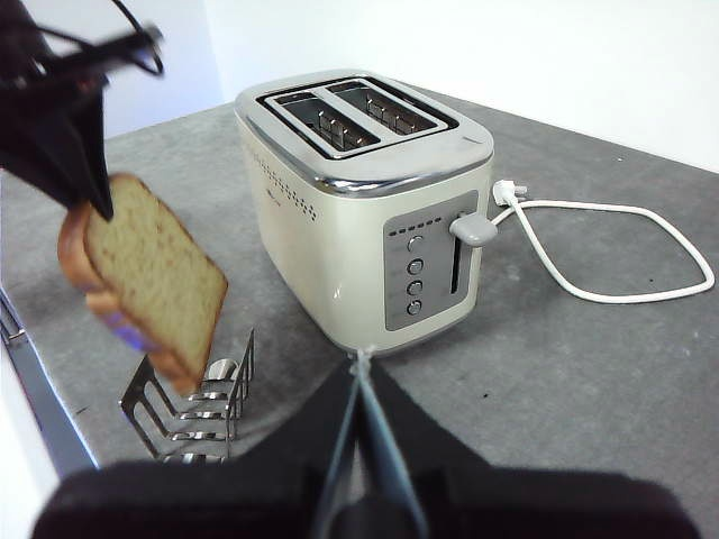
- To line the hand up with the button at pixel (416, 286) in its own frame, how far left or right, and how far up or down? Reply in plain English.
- The sideways and vertical offset from the gripper's axis to the button at pixel (416, 286) is 0.038m right and 0.084m down.
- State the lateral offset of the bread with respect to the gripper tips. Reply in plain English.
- Compared with the fingertips, the bread sits off to the side by 0.139m left.
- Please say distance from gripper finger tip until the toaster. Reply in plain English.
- The Euclidean distance from the gripper fingertips to the toaster is 0.224m.
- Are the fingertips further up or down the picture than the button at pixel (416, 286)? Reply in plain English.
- The fingertips are further down in the picture.
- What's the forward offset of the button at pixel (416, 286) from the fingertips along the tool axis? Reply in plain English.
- The remaining forward travel before the fingers are even with the button at pixel (416, 286) is 0.247m.
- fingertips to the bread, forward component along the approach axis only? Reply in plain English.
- For the fingertips to be even with the bread, the arm must advance 0.176m.
